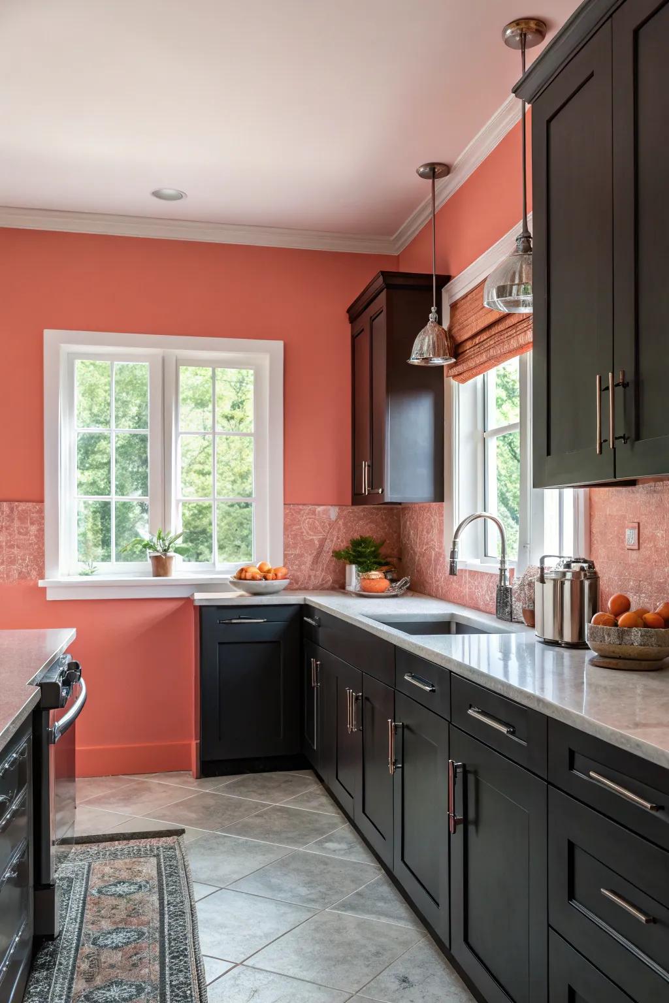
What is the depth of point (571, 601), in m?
2.37
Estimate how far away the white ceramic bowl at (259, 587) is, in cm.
415.2
